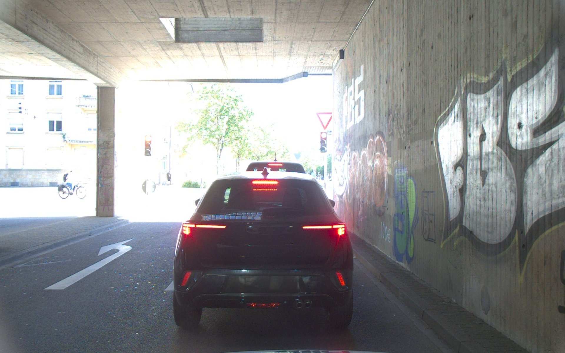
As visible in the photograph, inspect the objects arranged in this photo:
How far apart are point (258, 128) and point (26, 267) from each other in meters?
70.9

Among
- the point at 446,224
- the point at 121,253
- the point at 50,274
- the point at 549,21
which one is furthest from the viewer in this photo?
the point at 121,253

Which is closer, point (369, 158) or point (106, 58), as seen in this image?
point (369, 158)

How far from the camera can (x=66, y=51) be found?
11.5 metres

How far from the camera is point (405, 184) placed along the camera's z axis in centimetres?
770

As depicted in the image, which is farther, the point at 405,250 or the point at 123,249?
the point at 123,249

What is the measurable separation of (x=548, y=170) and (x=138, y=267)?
20.5ft

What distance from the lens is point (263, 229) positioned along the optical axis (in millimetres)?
4275

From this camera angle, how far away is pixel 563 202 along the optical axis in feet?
11.8

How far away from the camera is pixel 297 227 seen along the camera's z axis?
14.1 feet

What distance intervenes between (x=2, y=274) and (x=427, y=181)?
20.9 ft

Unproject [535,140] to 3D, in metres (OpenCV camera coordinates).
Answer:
(2.07, -0.27, 3.97)

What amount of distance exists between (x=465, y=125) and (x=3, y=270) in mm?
6982

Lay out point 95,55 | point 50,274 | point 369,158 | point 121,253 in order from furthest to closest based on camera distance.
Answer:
point 95,55
point 369,158
point 121,253
point 50,274

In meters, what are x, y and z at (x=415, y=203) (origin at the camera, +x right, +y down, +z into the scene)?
(1.94, 0.43, 7.15)

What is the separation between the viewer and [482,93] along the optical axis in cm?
498

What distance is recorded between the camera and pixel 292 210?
173 inches

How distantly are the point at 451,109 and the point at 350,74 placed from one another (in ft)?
23.4

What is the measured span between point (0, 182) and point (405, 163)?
7.21 meters

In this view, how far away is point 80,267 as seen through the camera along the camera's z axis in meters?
7.60

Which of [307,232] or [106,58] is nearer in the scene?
[307,232]

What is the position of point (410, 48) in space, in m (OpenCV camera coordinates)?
(1.92, -1.85, 7.41)

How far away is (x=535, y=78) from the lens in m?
3.98
